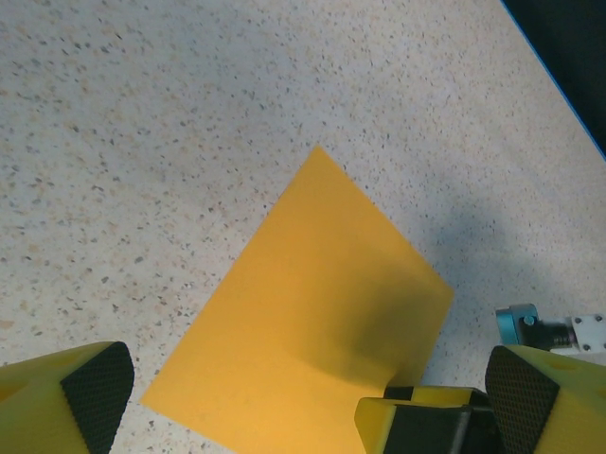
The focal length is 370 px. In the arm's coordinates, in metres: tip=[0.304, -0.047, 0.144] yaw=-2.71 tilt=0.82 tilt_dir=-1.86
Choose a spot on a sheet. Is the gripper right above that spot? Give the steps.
Sheet: pixel (312, 323)
Spot straight below the gripper: (167, 309)
Offset right in the image: about 0.098 m
Offset up in the image: about -0.014 m
Image right, in the arm's axes = (cos(yaw), sin(yaw)) = (cos(-2.71), sin(-2.71)) = (-0.908, -0.418)
Image up, in the arm's axes = (-sin(yaw), cos(yaw)) = (0.418, -0.908)
Move = offset right * image right + offset up * image up = 0.098 * (-0.908, -0.418) + (-0.014) * (0.418, -0.908) = (-0.095, -0.028) m
Target = tip + move = (0.304, -0.047) + (-0.095, -0.028) = (0.209, -0.075) m
Length of the move = sqrt((-0.095)^2 + (-0.028)^2) = 0.099 m
Lined up (within 0.02 m)? 0.099 >= 0.02, so no
